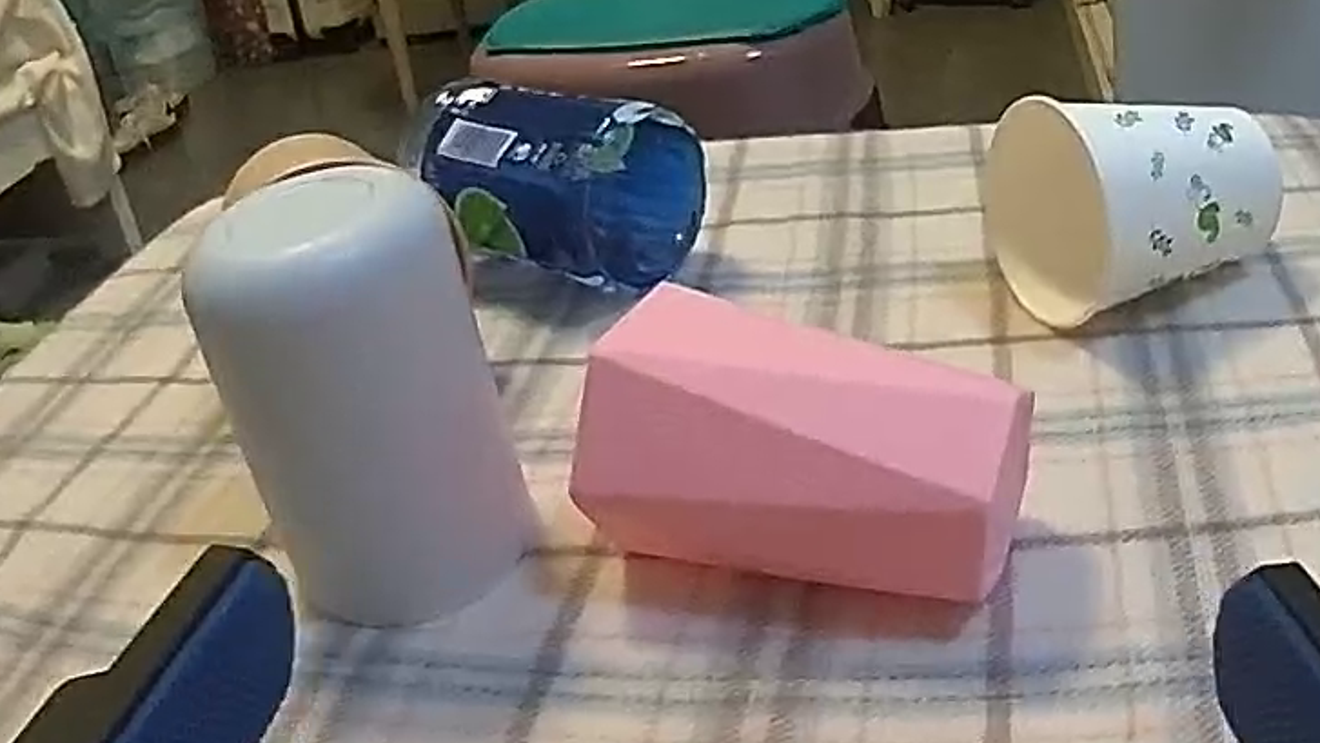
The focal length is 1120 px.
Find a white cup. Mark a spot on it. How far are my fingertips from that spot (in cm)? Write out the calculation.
Where the fingertips would meet: pixel (768, 548), depth: about 12.9 cm
White cup: pixel (1106, 204), depth: about 31.0 cm
Forward = object depth - fingertip depth = 31.0 - 12.9 = 18.1 cm
Right of the fingertips: about 9.8 cm
Down from the fingertips: about -4.6 cm
Distance = sqrt(forward^2 + right^2 + down^2) = sqrt(18.1^2 + 9.8^2 + (-4.6)^2) = 21.1 cm
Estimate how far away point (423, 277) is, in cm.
24.9
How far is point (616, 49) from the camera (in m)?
0.862
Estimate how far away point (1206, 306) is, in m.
0.347
